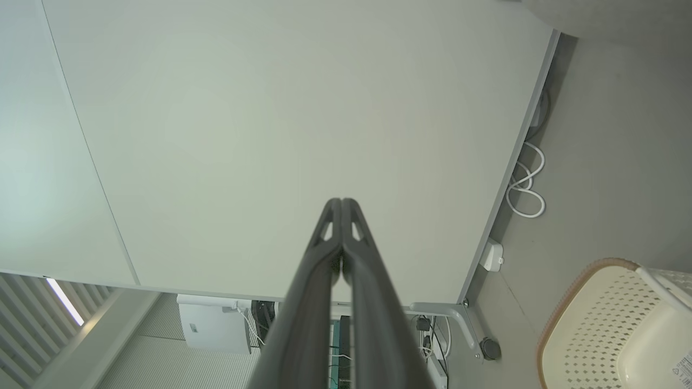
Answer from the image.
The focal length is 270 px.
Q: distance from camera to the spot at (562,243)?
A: Roughly 60.7cm.
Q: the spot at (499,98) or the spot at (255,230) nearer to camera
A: The spot at (499,98).
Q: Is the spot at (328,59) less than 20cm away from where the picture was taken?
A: No.
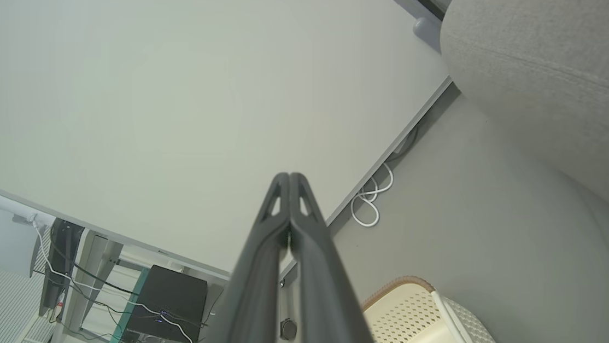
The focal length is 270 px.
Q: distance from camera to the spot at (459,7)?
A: Roughly 32.9cm.
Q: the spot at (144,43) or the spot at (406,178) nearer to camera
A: The spot at (144,43).
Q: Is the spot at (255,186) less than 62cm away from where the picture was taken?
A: No.
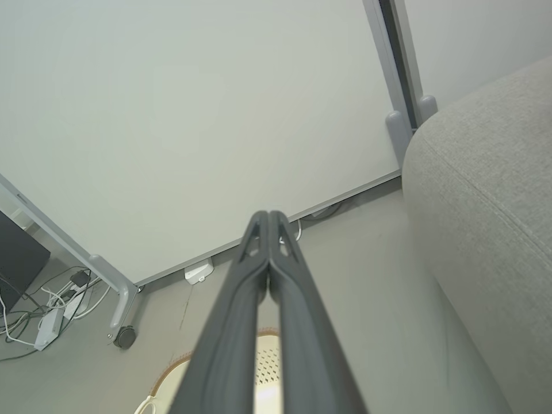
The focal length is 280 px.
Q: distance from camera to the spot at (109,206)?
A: Roughly 77.8cm.
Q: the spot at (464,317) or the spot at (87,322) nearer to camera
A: The spot at (464,317).
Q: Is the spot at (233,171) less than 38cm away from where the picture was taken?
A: No.
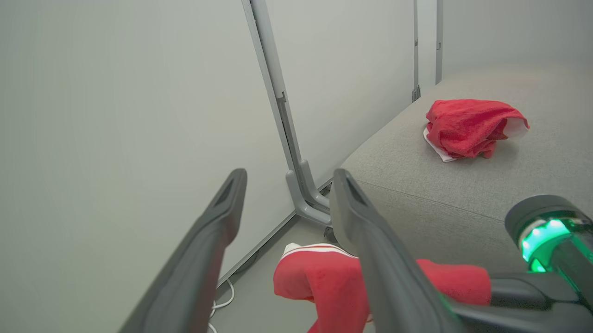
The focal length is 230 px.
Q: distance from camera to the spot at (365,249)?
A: Roughly 6.8cm.
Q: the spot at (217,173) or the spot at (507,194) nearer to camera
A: The spot at (507,194).
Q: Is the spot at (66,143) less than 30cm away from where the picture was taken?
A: No.
